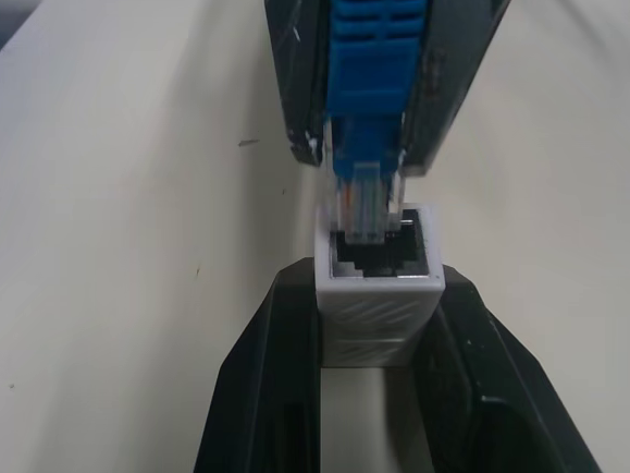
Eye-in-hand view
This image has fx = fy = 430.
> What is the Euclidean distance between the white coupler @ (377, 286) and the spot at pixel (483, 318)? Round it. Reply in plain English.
Estimated: 2cm.
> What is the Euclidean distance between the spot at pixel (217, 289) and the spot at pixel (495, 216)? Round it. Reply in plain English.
Estimated: 7cm.
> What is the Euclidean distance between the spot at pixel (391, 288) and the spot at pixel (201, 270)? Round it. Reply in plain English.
Estimated: 6cm.
